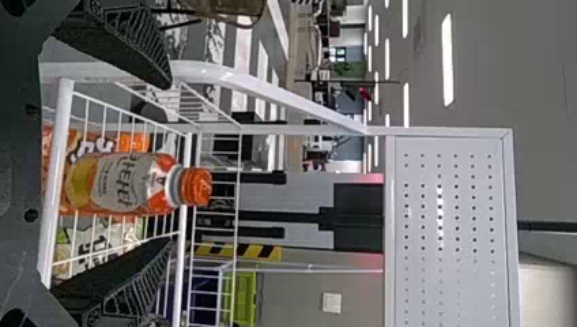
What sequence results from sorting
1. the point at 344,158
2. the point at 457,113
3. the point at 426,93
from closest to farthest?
the point at 457,113 < the point at 426,93 < the point at 344,158

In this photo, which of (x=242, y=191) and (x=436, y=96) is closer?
(x=242, y=191)

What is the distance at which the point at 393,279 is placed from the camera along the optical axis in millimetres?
452

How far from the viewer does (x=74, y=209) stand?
29.0 centimetres

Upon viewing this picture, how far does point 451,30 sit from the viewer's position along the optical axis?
3885 millimetres

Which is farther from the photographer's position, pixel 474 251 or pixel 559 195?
pixel 559 195

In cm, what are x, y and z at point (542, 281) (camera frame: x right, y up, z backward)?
(162.9, -76.5, -187.6)

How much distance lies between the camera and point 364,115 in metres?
8.24

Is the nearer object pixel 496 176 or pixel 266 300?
pixel 496 176

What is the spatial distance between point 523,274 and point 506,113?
1.45 metres

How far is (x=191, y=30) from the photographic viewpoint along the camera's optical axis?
227.7 centimetres

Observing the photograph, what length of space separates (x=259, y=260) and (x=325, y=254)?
1.567ft

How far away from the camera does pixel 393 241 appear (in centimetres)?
45.8

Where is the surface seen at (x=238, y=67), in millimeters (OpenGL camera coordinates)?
(-581, 1106, -3434)

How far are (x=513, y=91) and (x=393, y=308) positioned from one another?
2903 millimetres

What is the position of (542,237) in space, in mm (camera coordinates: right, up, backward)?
(1861, -553, -2140)

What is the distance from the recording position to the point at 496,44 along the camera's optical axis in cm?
286.4

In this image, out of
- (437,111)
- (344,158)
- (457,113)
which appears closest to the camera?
(457,113)

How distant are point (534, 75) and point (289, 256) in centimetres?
239.5

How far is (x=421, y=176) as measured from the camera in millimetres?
462

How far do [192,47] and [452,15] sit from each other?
11.501 feet

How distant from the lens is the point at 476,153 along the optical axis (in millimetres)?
455

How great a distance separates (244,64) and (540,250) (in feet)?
11.16
